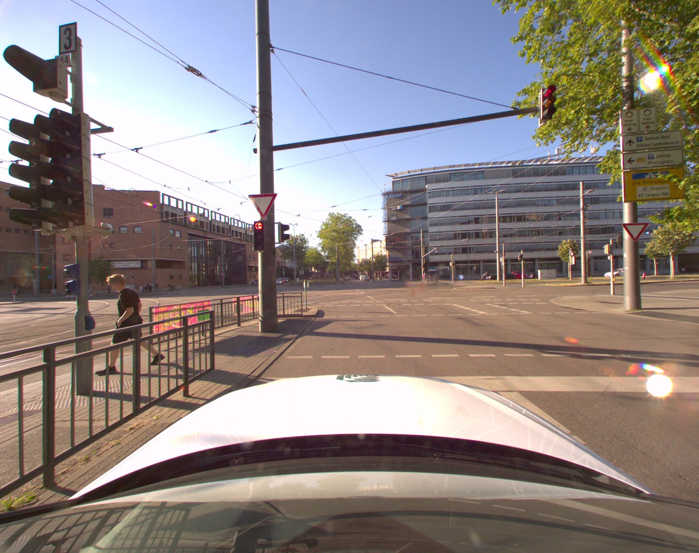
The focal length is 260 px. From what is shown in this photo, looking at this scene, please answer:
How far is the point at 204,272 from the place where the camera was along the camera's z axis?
64107 mm

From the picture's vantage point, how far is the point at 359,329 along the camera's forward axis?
781 cm

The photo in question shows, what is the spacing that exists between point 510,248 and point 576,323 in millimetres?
57209

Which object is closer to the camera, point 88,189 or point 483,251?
point 88,189

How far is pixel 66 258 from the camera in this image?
177 feet

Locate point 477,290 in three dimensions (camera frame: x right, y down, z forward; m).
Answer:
(10.46, 1.33, 22.18)

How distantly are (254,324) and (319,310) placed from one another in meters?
3.67

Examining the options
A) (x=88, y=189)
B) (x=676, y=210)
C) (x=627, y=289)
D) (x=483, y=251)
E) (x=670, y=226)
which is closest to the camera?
(x=88, y=189)

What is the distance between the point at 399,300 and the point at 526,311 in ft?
22.2

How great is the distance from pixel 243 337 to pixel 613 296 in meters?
19.4

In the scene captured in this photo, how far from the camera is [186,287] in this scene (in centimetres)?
6012

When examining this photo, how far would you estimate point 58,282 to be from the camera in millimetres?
50815

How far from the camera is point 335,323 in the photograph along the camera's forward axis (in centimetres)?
884

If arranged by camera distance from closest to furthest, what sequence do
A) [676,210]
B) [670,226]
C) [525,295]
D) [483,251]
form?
[676,210] → [670,226] → [525,295] → [483,251]

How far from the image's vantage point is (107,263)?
157ft

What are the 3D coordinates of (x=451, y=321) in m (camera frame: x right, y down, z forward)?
(3.19, 1.52, 8.64)

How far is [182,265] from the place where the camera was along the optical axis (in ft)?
196

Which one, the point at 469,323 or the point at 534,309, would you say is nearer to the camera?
the point at 469,323

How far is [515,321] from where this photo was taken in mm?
8568

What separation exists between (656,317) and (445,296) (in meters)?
9.99

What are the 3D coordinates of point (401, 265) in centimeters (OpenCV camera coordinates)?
(1240, -241, 6822)

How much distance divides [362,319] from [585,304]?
1125 centimetres

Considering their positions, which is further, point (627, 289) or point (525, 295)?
point (627, 289)
